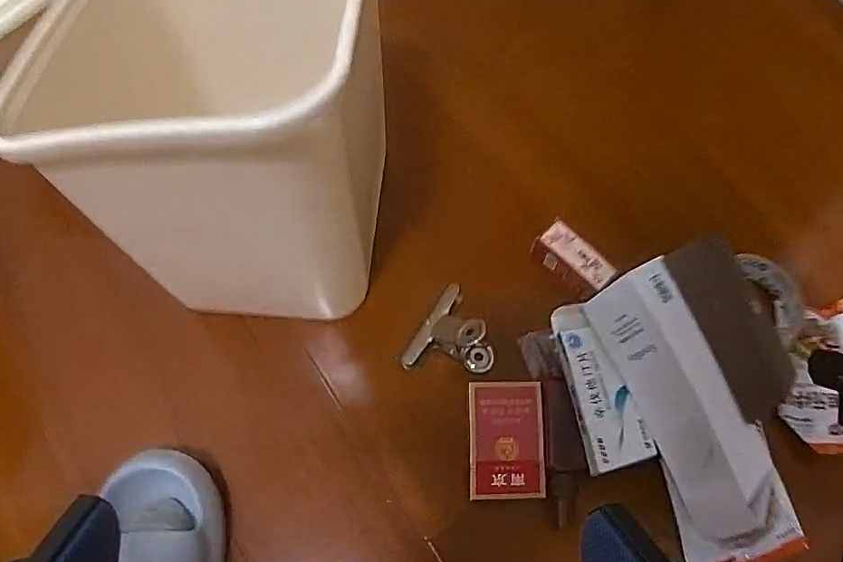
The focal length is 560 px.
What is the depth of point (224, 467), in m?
0.446
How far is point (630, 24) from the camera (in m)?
0.562
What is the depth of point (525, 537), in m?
0.400
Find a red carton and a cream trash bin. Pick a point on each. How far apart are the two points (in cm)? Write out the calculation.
Red carton: pixel (504, 408), depth ≈ 41.3 cm
Cream trash bin: pixel (197, 93), depth ≈ 43.4 cm
Difference across the image ≈ 36.0 cm
Depth difference = 43.4 − 41.3 = 2.1 cm
Straight-line distance = √(difference across the image² + depth difference²) = √(36.0² + 2.1²) = 36.1 cm
